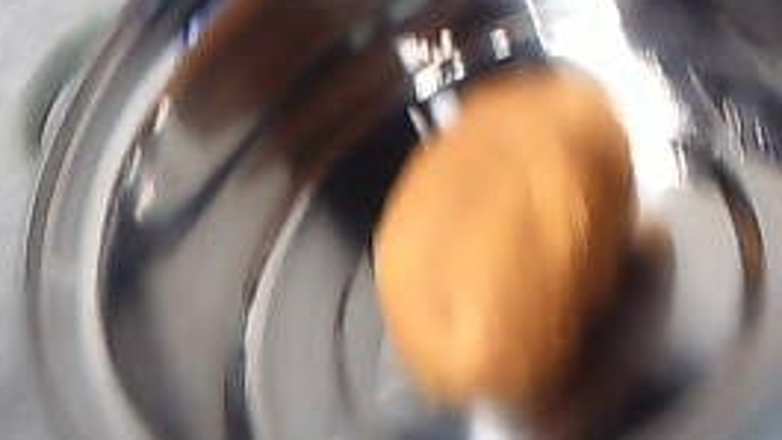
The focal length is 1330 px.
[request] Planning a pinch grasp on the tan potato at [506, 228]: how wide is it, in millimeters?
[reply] It measures about 68 mm.
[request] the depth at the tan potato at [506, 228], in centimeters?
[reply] 34.4 cm or so.
